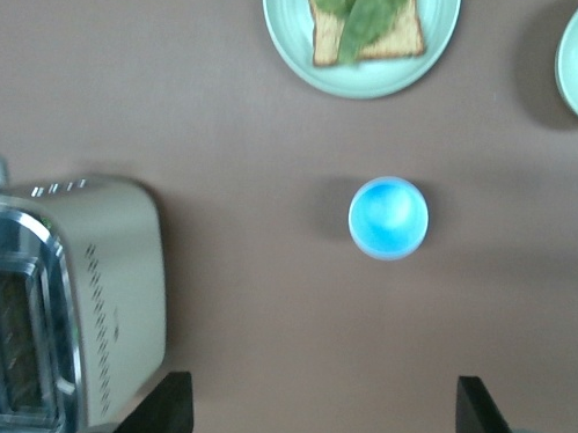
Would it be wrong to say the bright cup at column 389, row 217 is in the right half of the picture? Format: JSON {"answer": "no"}
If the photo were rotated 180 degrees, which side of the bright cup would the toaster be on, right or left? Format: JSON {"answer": "right"}
